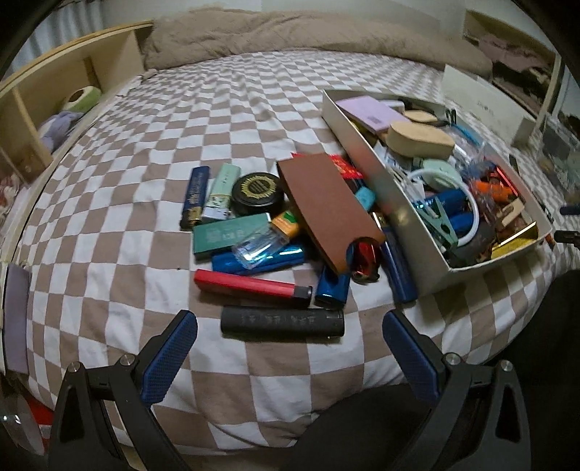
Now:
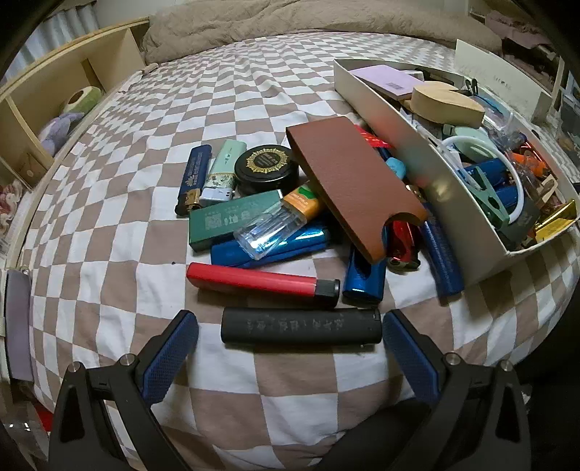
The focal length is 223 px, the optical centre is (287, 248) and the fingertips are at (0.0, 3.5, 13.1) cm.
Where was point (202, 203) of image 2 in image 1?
[203, 220]
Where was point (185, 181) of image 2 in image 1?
[188, 199]
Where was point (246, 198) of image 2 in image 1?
[240, 218]
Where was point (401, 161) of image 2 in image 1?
[371, 191]
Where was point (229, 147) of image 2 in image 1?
[226, 171]
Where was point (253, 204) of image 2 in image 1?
[246, 224]
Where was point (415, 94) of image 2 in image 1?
[391, 130]
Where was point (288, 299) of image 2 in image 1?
[273, 300]
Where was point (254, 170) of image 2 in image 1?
[248, 195]
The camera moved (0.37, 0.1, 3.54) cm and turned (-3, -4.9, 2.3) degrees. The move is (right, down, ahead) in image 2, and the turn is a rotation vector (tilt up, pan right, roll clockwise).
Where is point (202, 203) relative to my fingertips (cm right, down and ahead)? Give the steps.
In image 1: (203, 220)
Lens distortion: small
Without the rotation = (203, 220) rotated by (3, 4.9, -2.3) degrees = (222, 212)
Disparity in x = 222 - 202 = 20 px
Pixels from centre = 222 - 287 = -65 px
Depth = (focal length * move right - pixels from centre * move ahead) / disparity = (223 * 0.37 - (-65) * 3.54) / 20 = (82.51 - (-230.1)) / 20 = 312.61 / 20 = 15.6 cm
Right of the camera ≈ -6.4 cm
Down from the camera ≈ -3.4 cm
Offset = (right, down, depth) - fingertips = (-6.4, -3.4, 15.6) - (0.0, 3.5, 13.1) = (-6.4, -6.9, 2.5) cm
Is that point where the fingertips would close? no
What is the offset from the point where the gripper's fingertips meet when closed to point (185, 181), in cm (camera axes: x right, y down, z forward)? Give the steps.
In image 1: (188, 199)
Lens distortion: large, but it has little effect on this depth
Without the rotation = (188, 199) rotated by (3, 4.9, -2.3) degrees = (207, 192)
Disparity in x = 207 - 185 = 22 px
Pixels from centre = 207 - 287 = -80 px
Depth = (focal length * move right - pixels from centre * move ahead) / disparity = (223 * 0.37 - (-80) * 3.54) / 22 = (82.51 - (-283.2)) / 22 = 365.71 / 22 = 16.6 cm
Right of the camera ≈ -8.5 cm
Down from the camera ≈ -5.6 cm
Offset = (right, down, depth) - fingertips = (-8.5, -5.6, 16.6) - (0.0, 3.5, 13.1) = (-8.5, -9.1, 3.5) cm
Is that point where the fingertips would close? no
